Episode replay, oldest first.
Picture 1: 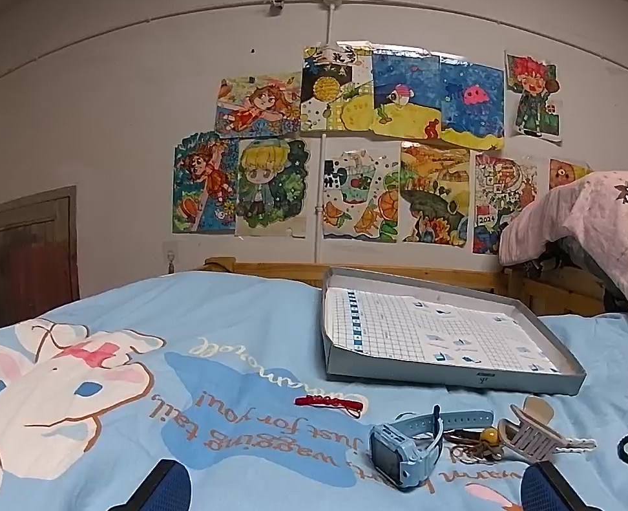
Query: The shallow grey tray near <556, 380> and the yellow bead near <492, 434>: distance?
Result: The vector from the shallow grey tray near <556, 380> to the yellow bead near <492, 434> has a length of 19.2 centimetres.
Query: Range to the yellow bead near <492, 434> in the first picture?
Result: The camera sees the yellow bead near <492, 434> in the first picture at a depth of 28.9 centimetres.
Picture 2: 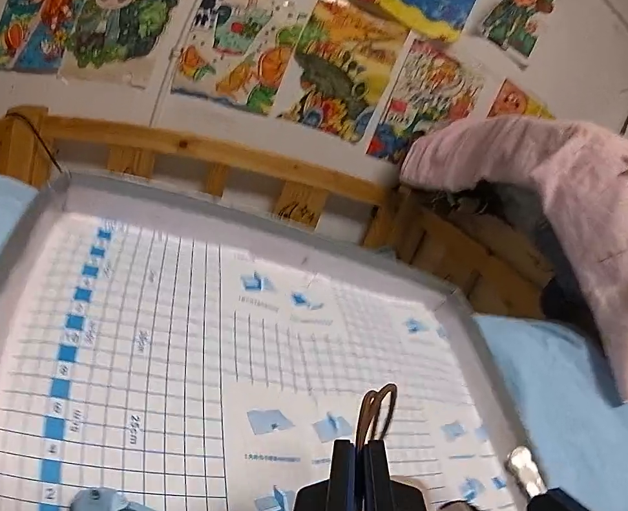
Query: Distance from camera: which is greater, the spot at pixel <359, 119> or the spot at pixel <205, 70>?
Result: Between the spot at pixel <205, 70> and the spot at pixel <359, 119>, the one that lies farther from the camera is the spot at pixel <359, 119>.
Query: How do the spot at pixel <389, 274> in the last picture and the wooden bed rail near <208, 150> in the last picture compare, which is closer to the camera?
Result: Between the spot at pixel <389, 274> in the last picture and the wooden bed rail near <208, 150> in the last picture, the lens is nearest to the spot at pixel <389, 274> in the last picture.
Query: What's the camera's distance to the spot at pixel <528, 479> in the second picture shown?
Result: From the lens, the spot at pixel <528, 479> in the second picture shown is about 23.1 centimetres away.
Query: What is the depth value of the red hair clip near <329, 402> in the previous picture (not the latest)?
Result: The estimated depth of the red hair clip near <329, 402> in the previous picture (not the latest) from the camera is 36.3 centimetres.
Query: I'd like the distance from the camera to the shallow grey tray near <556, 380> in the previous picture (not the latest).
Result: The distance between the camera and the shallow grey tray near <556, 380> in the previous picture (not the latest) comes out to 41.0 centimetres.
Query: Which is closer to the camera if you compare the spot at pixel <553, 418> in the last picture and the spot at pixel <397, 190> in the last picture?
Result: In the comparison between the spot at pixel <553, 418> in the last picture and the spot at pixel <397, 190> in the last picture, the closer to the camera is the spot at pixel <553, 418> in the last picture.
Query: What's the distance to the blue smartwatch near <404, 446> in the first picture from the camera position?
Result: The blue smartwatch near <404, 446> in the first picture appears at a camera distance of 24.9 centimetres.
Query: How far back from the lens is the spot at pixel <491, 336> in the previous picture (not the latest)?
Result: The spot at pixel <491, 336> in the previous picture (not the latest) lies at roughly 55.0 centimetres from the camera.
